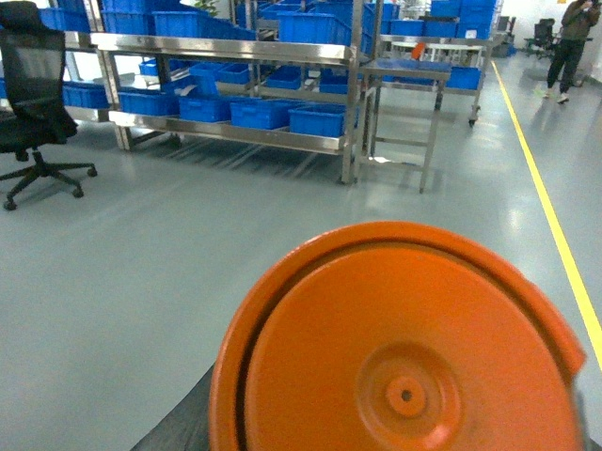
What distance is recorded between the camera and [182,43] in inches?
95.52

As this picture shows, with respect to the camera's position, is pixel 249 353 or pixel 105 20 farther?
pixel 105 20

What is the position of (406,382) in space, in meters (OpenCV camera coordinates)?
(0.021, 0.031, 0.079)

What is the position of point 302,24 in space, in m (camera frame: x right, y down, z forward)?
(-0.034, -1.196, 2.145)

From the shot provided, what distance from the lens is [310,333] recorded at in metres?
0.083

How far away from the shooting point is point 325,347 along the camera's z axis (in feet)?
0.270

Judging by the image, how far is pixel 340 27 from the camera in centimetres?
224.2

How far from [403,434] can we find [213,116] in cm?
286.4

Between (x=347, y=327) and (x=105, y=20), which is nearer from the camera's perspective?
(x=347, y=327)

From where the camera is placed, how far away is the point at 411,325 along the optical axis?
83mm

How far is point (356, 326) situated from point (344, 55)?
90.91 inches

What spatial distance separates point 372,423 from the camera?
0.076 metres

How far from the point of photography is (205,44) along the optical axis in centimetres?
238.3

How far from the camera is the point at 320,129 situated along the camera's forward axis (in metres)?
2.433

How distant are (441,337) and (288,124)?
283.0 cm

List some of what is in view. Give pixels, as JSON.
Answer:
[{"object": "dark grey wedge", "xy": [177, 426]}]
